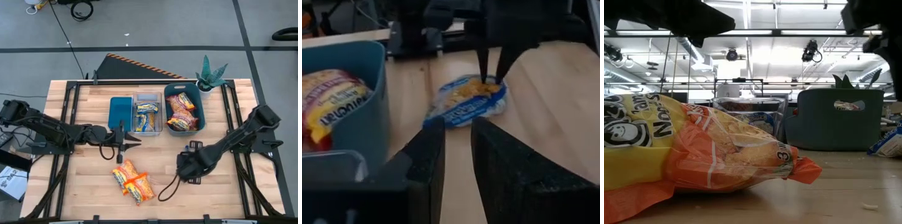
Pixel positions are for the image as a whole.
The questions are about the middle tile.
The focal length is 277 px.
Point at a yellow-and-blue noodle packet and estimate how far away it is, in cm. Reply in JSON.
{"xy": [465, 101], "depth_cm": 39.4}
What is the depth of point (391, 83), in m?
0.525
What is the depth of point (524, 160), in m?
0.069
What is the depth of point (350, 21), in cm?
318.4
